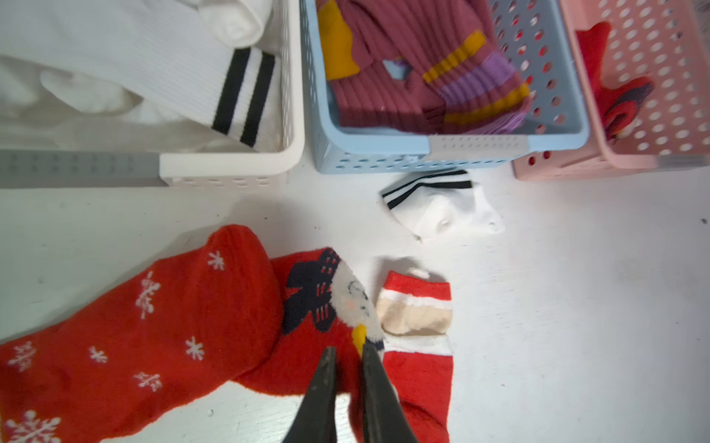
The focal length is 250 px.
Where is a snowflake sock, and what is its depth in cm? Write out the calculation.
Pixel: (183, 328)
Opposite edges: (104, 294), (167, 410)
Size in the image = sqrt((167 - 104)^2 + (410 - 294)^2) = 132 px
True size ≈ 7.9 cm
Depth = focal length * true size / size in the image = 250 * 7.9 / 132 = 15.0 cm
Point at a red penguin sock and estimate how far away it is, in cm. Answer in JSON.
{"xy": [619, 102], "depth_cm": 27.6}
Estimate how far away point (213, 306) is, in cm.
15.4
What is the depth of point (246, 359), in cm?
15.3
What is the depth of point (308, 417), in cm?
6.3
